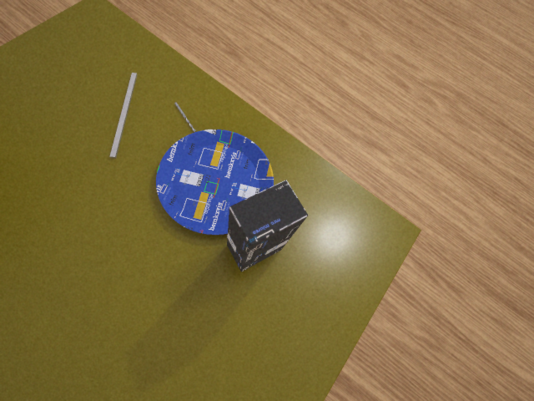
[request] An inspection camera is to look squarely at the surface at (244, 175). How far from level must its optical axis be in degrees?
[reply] 90 deg
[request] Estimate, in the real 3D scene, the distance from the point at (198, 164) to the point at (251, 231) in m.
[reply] 0.243 metres
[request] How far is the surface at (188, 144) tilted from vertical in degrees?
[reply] 56 deg
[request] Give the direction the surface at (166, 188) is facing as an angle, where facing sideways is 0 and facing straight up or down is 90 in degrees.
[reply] 57 deg
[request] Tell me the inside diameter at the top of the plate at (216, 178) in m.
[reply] 0.181 metres
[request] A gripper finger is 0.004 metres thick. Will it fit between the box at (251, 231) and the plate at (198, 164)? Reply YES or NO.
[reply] YES
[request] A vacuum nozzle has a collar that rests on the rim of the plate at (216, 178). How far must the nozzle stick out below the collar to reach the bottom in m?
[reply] 0.014 metres
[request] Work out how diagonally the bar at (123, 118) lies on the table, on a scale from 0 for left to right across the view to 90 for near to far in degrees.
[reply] 88 deg
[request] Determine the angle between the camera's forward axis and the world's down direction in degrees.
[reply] 23 deg
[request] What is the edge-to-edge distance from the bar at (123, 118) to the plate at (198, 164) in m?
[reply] 0.075 metres
